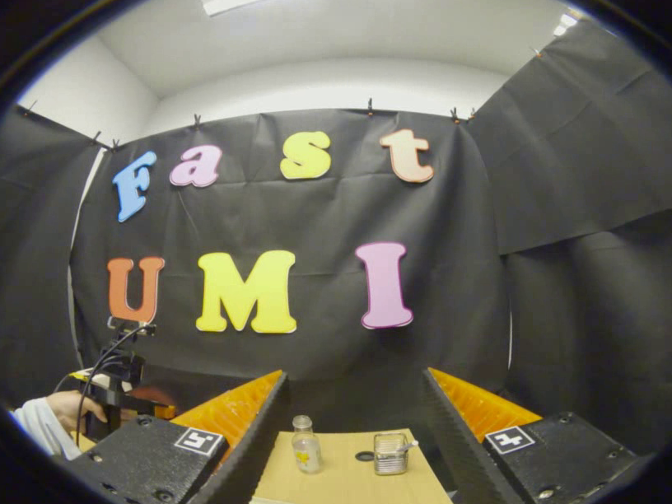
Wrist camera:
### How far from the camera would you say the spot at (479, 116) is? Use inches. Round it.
35 in

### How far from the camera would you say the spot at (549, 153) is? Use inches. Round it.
21 in

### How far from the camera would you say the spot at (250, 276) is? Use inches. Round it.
33 in

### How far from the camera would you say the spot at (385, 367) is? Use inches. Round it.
30 in

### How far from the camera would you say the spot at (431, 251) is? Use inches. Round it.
33 in

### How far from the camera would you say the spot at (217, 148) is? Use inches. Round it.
38 in

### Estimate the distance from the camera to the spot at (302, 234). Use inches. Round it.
35 in

